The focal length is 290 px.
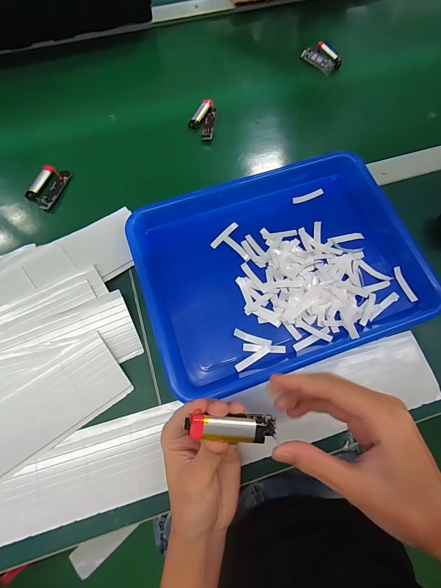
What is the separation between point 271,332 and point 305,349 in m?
0.04

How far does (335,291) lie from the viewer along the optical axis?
0.35m

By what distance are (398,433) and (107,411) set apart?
275 millimetres

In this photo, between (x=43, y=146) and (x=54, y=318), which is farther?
(x=43, y=146)

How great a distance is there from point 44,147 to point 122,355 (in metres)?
0.72

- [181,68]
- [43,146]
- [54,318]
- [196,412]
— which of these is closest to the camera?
[196,412]

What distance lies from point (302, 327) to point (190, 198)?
235 millimetres

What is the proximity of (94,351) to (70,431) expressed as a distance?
8.7cm

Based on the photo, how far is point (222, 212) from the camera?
40.2 cm

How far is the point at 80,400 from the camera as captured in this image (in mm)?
314

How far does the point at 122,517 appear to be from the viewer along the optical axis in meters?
0.29

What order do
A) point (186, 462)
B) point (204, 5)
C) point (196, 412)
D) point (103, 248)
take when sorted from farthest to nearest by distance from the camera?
1. point (204, 5)
2. point (103, 248)
3. point (186, 462)
4. point (196, 412)

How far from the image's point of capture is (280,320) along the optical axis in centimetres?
34.6

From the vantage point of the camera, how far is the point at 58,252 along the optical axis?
0.36 meters

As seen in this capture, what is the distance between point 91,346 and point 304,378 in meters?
0.23

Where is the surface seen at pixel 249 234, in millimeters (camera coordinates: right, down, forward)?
(38, -79, 385)

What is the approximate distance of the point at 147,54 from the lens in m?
0.60

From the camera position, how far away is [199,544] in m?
0.24

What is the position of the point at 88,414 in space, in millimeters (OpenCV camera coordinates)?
(-143, 130, 315)

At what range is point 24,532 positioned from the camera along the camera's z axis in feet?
0.93

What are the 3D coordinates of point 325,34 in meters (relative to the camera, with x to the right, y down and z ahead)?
(0.227, -0.561, 0.629)

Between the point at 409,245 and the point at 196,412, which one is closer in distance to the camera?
the point at 196,412

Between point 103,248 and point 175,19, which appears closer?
point 103,248
